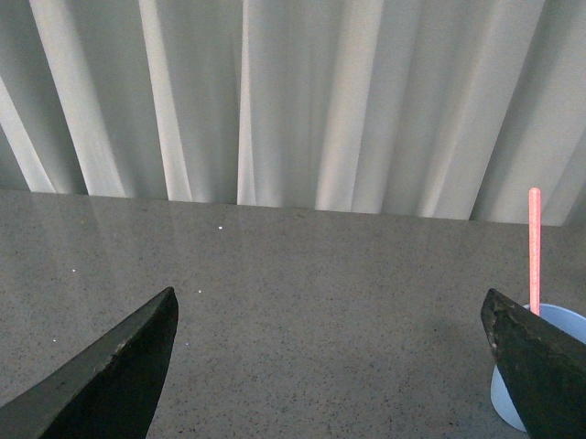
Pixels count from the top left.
The fingertips will meet the blue cup at (569, 320) after a gripper-frame move of 246 millimeters right, 174 millimeters down and 167 millimeters forward.
